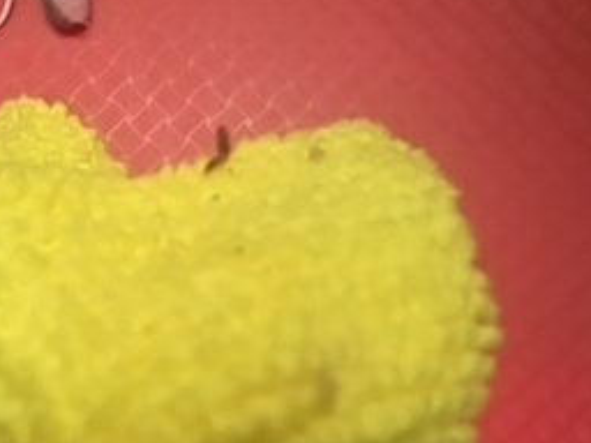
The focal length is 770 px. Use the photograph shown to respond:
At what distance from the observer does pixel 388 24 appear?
24.8 cm

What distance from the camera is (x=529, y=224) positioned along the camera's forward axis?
0.242m

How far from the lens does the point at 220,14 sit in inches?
9.50

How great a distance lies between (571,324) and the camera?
0.238 meters

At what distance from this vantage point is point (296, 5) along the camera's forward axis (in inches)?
9.65

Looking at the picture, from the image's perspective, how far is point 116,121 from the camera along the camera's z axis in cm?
23.0

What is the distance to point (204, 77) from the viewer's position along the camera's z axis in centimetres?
23.7

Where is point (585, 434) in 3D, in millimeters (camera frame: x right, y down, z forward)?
(82, 60, 233)

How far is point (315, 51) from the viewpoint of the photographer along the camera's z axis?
24.3cm

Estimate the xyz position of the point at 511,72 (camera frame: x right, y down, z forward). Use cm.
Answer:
(6.2, -4.3, 25.0)

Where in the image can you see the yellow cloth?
(190, 363)
